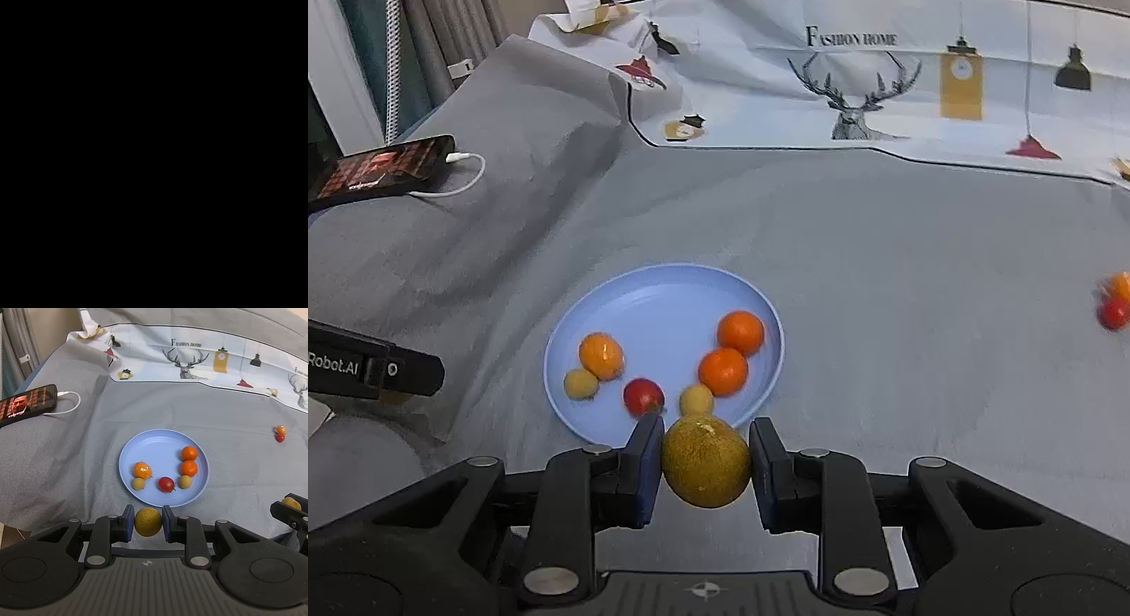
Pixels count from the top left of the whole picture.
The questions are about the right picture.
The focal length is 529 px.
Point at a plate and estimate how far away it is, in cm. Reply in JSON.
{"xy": [656, 298], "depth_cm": 47.5}
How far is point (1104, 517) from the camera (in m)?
0.27
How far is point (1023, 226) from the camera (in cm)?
48.3
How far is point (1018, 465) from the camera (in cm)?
31.6
